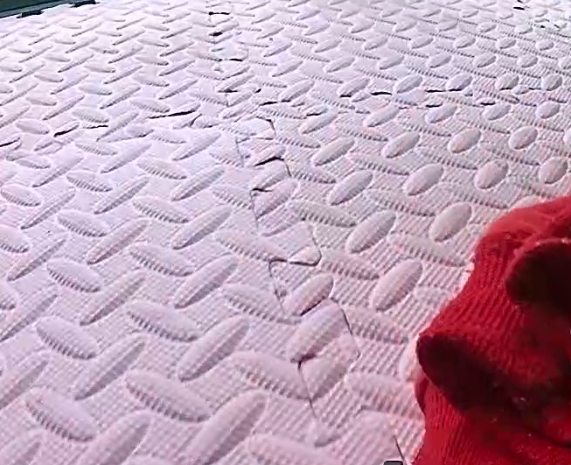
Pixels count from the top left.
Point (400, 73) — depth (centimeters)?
Approx. 44 centimeters
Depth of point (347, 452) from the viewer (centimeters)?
Approx. 19 centimeters
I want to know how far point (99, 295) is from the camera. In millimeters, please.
Approx. 261 millimeters
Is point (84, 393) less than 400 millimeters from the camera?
Yes
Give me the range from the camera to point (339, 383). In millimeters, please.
Approx. 219 millimeters
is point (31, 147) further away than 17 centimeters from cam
Yes
